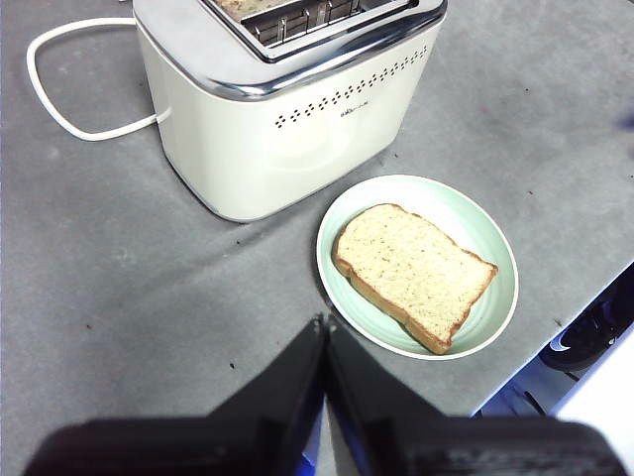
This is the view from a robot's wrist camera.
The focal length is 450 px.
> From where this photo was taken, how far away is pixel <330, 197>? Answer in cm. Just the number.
49
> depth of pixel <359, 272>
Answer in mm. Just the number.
419
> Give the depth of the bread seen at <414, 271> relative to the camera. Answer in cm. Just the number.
43
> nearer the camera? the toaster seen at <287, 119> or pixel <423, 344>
toaster seen at <287, 119>
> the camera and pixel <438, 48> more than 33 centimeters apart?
yes
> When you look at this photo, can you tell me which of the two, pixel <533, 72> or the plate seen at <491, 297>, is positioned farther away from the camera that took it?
pixel <533, 72>
